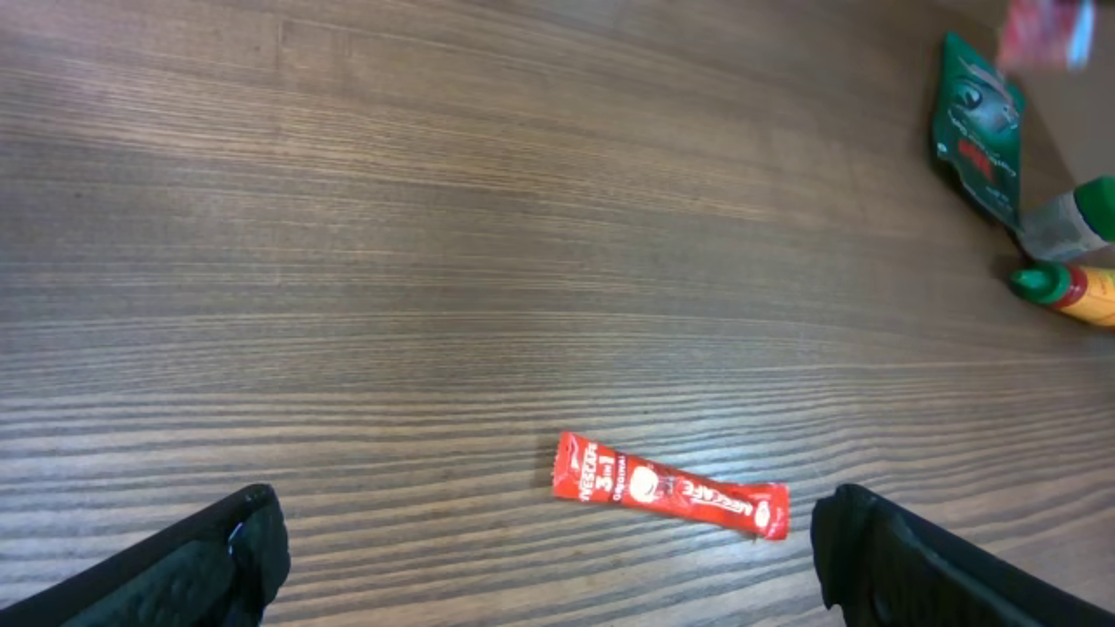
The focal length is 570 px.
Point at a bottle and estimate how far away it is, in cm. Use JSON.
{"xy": [1070, 288], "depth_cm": 52.6}
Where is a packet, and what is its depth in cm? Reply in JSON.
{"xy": [601, 476], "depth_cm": 29.3}
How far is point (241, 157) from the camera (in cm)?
28.6
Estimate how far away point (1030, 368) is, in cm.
52.4
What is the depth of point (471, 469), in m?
0.28
